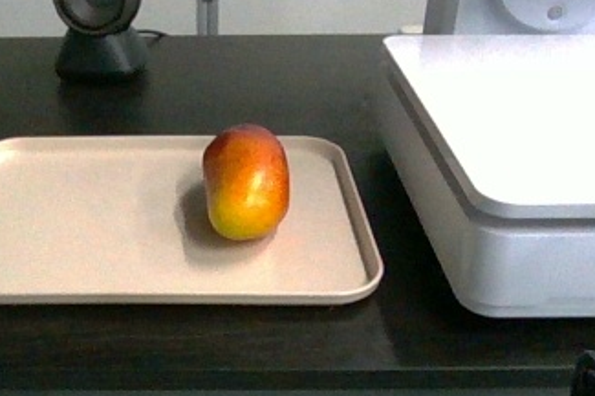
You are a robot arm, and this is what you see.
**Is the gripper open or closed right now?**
I can't tell, because the gripper's fingers can't be made out in this photo.

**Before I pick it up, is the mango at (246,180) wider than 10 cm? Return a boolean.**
false

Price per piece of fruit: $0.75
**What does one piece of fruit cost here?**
$0.75 per piece

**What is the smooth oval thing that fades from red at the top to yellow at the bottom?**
It looks like a mango.

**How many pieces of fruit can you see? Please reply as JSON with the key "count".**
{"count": 1}

